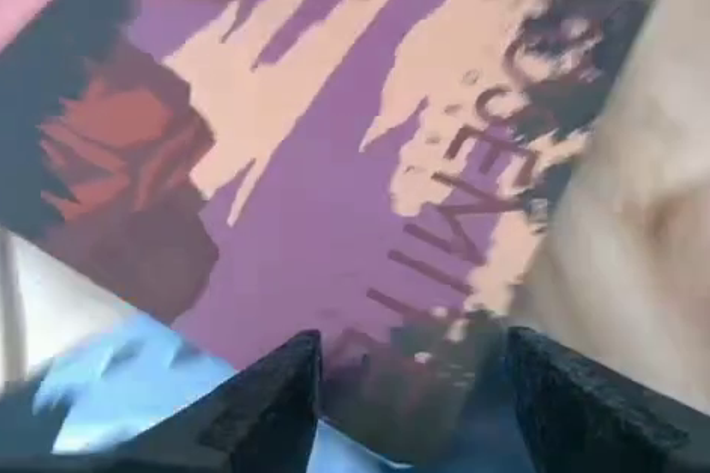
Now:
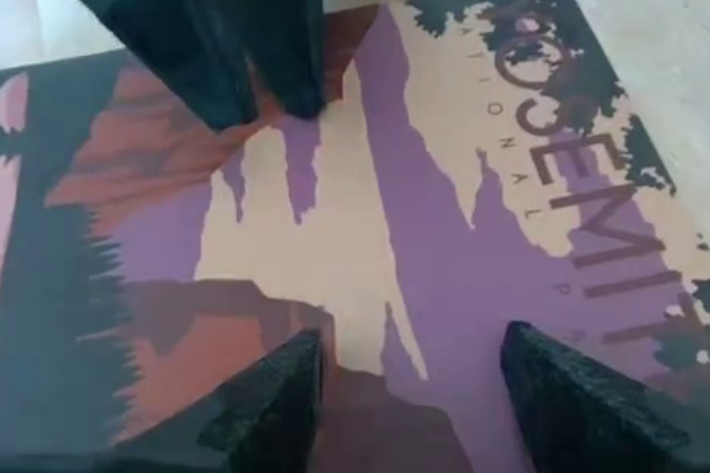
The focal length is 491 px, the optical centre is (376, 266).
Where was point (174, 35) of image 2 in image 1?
out of view
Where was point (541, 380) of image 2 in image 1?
on the gripper
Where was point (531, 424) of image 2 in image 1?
on the gripper
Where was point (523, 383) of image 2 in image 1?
on the gripper
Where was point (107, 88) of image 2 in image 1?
out of view
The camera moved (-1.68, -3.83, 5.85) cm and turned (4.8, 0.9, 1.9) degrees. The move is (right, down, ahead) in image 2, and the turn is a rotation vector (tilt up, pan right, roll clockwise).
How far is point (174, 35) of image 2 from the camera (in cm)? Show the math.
In image 1: out of view, so can't triangulate
Estimated depth ~ 11.6 cm
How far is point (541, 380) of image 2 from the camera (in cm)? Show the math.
In image 1: it moves with the camera, so can't triangulate
Estimated depth ~ 8.9 cm
